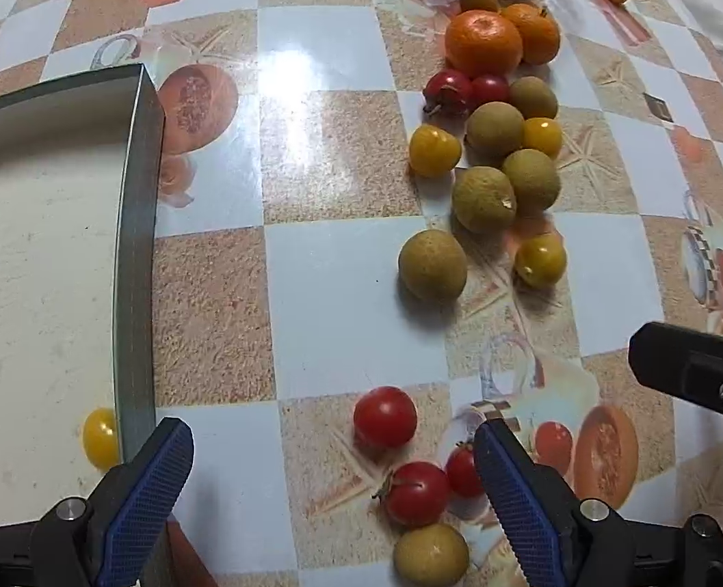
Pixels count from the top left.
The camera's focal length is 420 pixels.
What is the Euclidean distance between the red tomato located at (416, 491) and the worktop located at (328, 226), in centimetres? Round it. around 10 cm
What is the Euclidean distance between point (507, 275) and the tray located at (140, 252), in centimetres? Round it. around 14 cm
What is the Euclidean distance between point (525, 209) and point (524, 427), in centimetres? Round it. around 9 cm
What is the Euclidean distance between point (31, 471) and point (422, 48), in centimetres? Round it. around 27 cm
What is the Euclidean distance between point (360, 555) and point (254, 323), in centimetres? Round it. around 10 cm
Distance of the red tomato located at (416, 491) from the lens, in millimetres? around 126 mm
